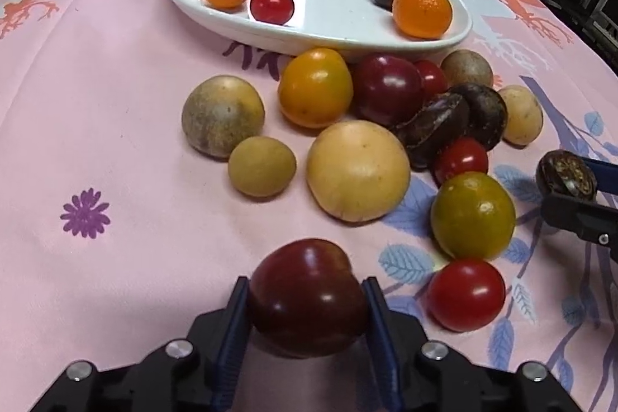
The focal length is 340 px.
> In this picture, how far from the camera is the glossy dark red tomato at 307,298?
Depth: 9.7 cm.
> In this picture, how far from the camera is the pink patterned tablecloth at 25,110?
Depth: 15.3 cm.
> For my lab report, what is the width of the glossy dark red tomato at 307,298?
Maybe 3.6 cm.
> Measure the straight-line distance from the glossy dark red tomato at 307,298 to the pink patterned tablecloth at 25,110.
roughly 19.8 cm
